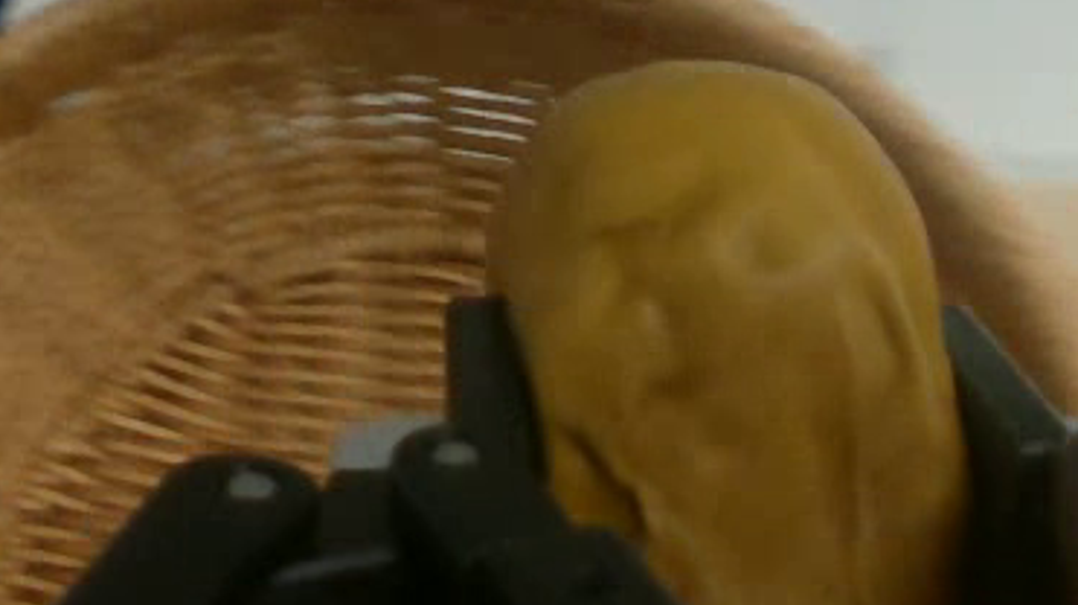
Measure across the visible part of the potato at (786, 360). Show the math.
Actual span ≈ 3.7 cm
Opposite edges: (535, 397), (943, 337)
Span in pixels = √((943 − 535)² + (397 − 337)²) = 412 px
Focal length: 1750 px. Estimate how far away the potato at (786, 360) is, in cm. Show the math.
Distance from the camera = focal length × actual span ÷ span in pixels = 1750 × 3.7 ÷ 412 = 15.7 cm
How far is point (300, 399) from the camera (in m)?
0.364
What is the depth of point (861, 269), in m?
0.155
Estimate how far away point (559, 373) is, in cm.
15.4
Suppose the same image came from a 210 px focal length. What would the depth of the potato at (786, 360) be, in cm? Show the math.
Distance from the camera = focal length × actual span ÷ span in pixels = 210 × 3.7 ÷ 412 = 1.9 cm
